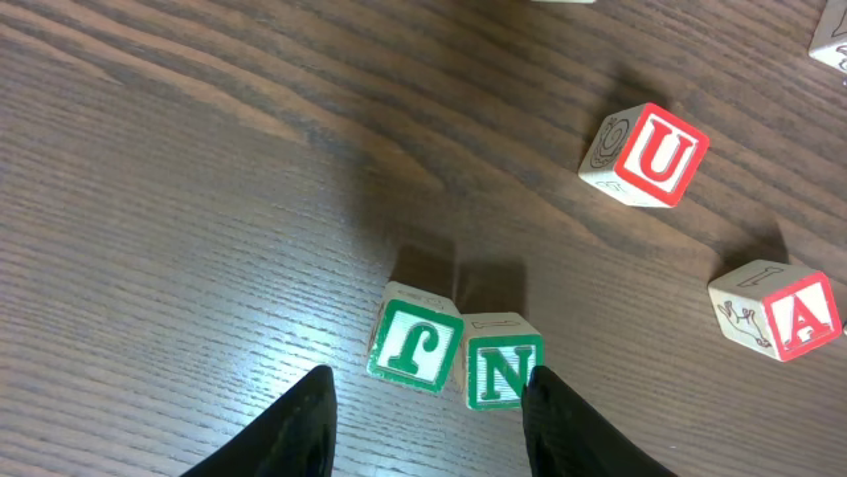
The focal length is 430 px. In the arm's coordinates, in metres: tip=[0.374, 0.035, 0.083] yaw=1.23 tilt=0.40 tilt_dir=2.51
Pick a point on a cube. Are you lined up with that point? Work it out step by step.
Cube: pixel (416, 337)
Where the gripper would land: (402, 319)
Gap right in the image ≈ 0.006 m
Gap up in the image ≈ -0.007 m
Image right, in the arm's axes = (cos(yaw), sin(yaw)) = (cos(1.23), sin(1.23)) = (0.334, 0.942)
Image up, in the arm's axes = (-sin(yaw), cos(yaw)) = (-0.942, 0.334)
Move = gap right · image right + gap up · image up = 0.006 · (0.334, 0.942) + (-0.007) · (-0.942, 0.334) = (0.009, 0.003) m
Goal = tip + move = (0.374, 0.035) + (0.009, 0.003) = (0.383, 0.038) m
Distance to move = √(0.009² + 0.003²) = 0.009 m
Lined up (within 0.02 m)? 0.009 < 0.02, so yes
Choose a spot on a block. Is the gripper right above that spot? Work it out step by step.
Block: pixel (649, 150)
Where the gripper would land: (402, 319)
Gap right in the image ≈ 0.092 m
Gap up in the image ≈ 0.063 m
Image right, in the arm's axes = (cos(yaw), sin(yaw)) = (cos(1.23), sin(1.23)) = (0.334, 0.942)
Image up, in the arm's axes = (-sin(yaw), cos(yaw)) = (-0.942, 0.334)
Move = gap right · image right + gap up · image up = 0.092 · (0.334, 0.942) + 0.063 · (-0.942, 0.334) = (-0.029, 0.108) m
Goal = tip + move = (0.374, 0.035) + (-0.029, 0.108) = (0.345, 0.143) m
Distance to move = √((-0.029)² + 0.108²) = 0.112 m
Lined up (within 0.02 m)? 0.112 ≥ 0.02, so no
